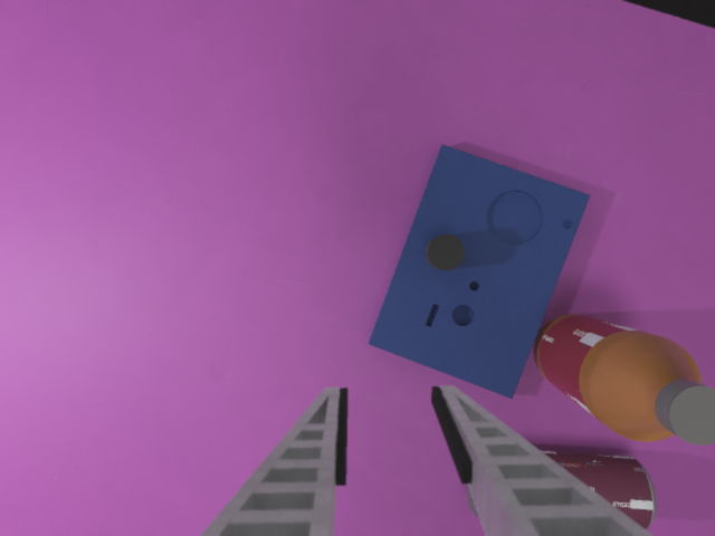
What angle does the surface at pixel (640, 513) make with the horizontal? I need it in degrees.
~7 deg
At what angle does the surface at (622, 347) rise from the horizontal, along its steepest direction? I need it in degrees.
~59 deg
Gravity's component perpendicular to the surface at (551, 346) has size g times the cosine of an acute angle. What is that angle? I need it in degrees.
~90 deg
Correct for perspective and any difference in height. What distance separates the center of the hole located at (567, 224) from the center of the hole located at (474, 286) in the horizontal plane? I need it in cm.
~9 cm
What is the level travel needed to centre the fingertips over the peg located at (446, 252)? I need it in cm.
~6 cm
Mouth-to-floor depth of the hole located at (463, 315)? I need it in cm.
~1 cm
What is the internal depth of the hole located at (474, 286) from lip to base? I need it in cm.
~1 cm
